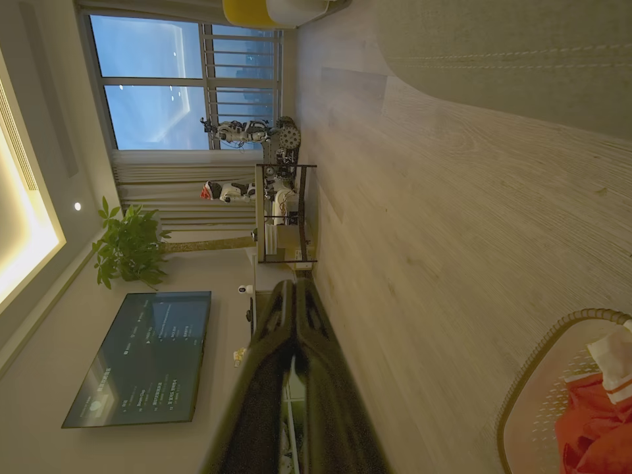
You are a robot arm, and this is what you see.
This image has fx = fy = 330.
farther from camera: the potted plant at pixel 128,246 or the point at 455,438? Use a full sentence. Between the potted plant at pixel 128,246 and the point at 455,438, the more distant from the lens is the potted plant at pixel 128,246.
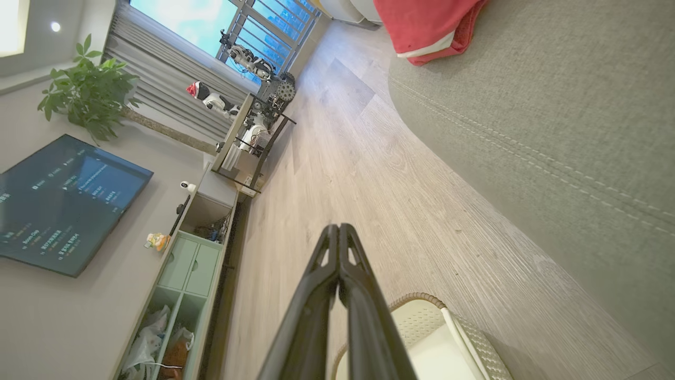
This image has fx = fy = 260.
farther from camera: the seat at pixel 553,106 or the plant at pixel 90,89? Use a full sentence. Between the seat at pixel 553,106 and the plant at pixel 90,89, the more distant from the lens is the plant.
